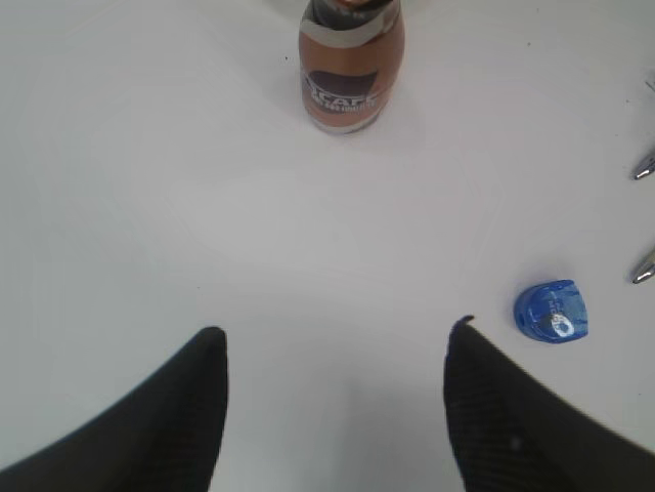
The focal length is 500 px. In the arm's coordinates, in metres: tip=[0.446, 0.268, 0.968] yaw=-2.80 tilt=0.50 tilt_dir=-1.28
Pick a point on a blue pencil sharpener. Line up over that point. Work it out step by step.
Blue pencil sharpener: pixel (553, 313)
Where the gripper would land: (325, 319)
Offset right in the image ≈ 0.138 m
Offset up in the image ≈ 0.006 m
Image right, in the arm's axes = (cos(yaw), sin(yaw)) = (cos(-2.80), sin(-2.80)) = (-0.942, -0.335)
Image up, in the arm's axes = (-sin(yaw), cos(yaw)) = (0.335, -0.942)
Move = offset right · image right + offset up · image up = 0.138 · (-0.942, -0.335) + 0.006 · (0.335, -0.942) = (-0.128, -0.052) m
Goal = tip + move = (0.446, 0.268) + (-0.128, -0.052) = (0.318, 0.216) m
Distance to move = √((-0.128)² + (-0.052)²) = 0.138 m
Lined up already (within 0.02 m)? 0.138 ≥ 0.02, so no
